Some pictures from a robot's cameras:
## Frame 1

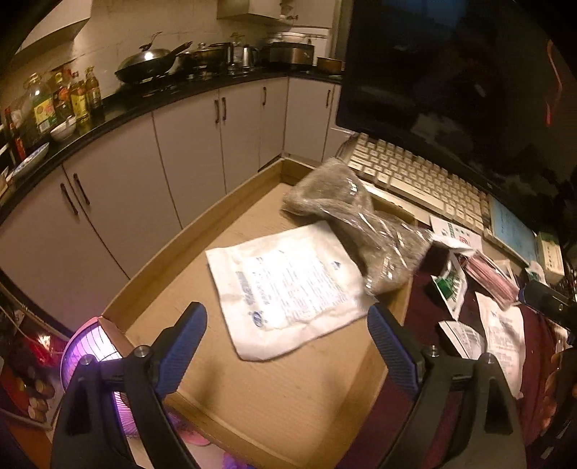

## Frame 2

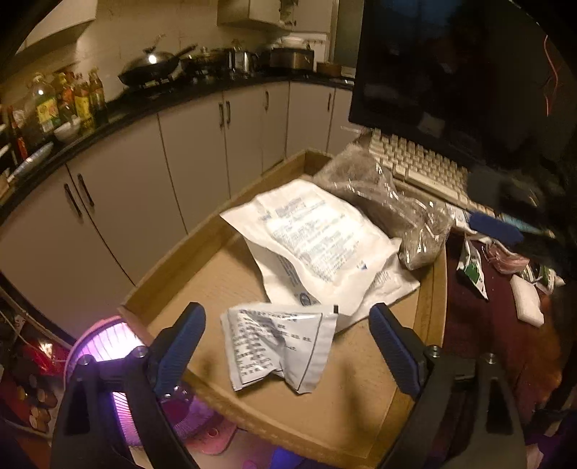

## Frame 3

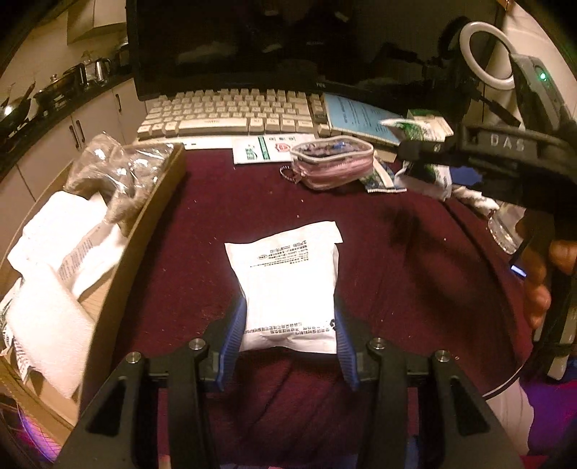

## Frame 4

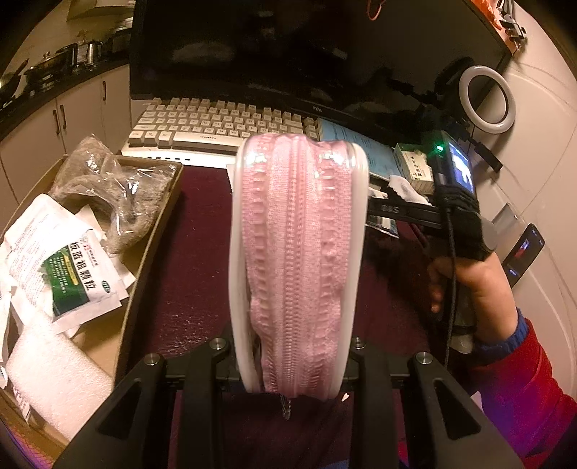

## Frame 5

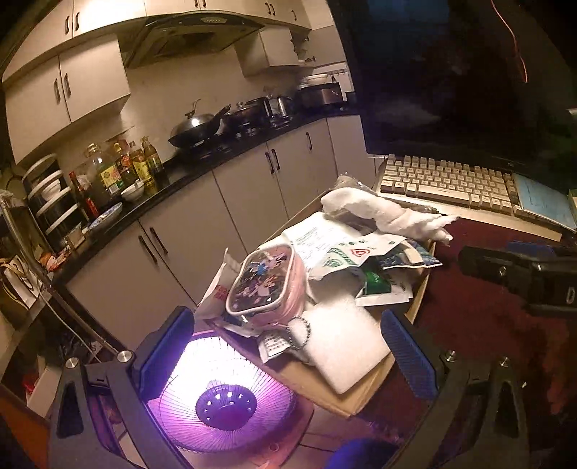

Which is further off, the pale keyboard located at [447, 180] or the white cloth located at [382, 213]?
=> pale keyboard
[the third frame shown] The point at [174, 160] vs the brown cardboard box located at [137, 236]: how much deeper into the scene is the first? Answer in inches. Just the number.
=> 2.0
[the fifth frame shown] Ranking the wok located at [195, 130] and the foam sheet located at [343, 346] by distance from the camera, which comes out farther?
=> wok
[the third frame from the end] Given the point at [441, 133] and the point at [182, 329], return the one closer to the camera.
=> point at [182, 329]
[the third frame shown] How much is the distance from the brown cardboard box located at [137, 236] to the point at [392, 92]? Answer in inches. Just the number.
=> 18.8
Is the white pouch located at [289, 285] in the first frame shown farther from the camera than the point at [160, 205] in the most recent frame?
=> No
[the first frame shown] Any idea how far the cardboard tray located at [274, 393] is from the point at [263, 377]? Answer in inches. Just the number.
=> 0.6
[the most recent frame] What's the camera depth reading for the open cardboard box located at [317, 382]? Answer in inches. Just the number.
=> 6.8
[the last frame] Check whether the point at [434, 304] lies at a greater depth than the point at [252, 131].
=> No
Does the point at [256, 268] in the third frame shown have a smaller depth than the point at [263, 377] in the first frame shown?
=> Yes
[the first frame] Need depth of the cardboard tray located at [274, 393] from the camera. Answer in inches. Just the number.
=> 5.6
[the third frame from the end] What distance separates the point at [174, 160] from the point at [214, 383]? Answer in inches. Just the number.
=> 8.0
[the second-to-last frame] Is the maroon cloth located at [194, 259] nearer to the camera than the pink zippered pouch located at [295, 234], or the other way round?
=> pink zippered pouch
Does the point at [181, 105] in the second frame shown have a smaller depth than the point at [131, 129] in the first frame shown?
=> No
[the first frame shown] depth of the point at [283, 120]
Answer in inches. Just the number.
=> 60.2
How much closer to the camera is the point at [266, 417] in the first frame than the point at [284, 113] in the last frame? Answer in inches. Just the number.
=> 62.4
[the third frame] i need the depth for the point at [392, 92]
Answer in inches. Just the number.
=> 13.1
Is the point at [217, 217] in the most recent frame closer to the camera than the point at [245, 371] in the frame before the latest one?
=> No
